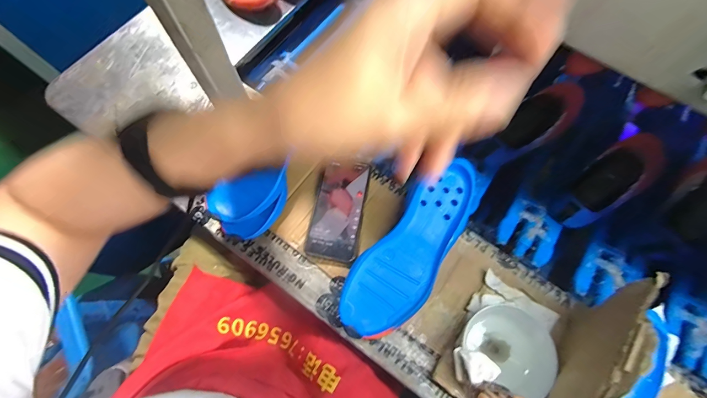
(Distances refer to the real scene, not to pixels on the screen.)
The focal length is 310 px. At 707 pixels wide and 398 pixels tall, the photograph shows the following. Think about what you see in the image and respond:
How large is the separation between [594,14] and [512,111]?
13.2 centimetres

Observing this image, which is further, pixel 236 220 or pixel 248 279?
pixel 248 279

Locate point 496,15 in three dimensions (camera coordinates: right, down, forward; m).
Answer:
(0.062, -0.079, 0.136)

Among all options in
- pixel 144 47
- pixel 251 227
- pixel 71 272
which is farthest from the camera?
pixel 144 47

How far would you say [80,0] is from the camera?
120.5cm

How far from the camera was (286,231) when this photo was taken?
0.481m

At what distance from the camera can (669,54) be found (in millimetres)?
201

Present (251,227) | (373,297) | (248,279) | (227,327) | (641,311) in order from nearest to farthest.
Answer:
(641,311) → (373,297) → (251,227) → (227,327) → (248,279)

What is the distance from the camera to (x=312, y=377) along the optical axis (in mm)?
461

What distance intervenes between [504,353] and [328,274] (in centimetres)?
25.5

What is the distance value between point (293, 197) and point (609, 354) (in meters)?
0.423

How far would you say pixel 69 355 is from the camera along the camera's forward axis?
1.977 ft

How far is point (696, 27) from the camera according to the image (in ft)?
0.601

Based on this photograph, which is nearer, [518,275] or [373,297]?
[373,297]

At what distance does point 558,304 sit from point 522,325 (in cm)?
9.9

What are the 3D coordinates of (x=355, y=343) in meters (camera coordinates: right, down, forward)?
(0.003, 0.200, 0.437)

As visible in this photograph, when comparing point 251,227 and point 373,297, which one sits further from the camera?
point 251,227

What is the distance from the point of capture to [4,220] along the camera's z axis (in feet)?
0.687

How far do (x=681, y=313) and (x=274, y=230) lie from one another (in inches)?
25.67

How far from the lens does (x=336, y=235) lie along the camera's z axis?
46.8 cm

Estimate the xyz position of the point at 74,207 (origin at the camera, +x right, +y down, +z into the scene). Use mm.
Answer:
(-192, 6, 217)

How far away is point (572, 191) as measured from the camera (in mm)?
503

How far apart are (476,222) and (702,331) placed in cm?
38.4
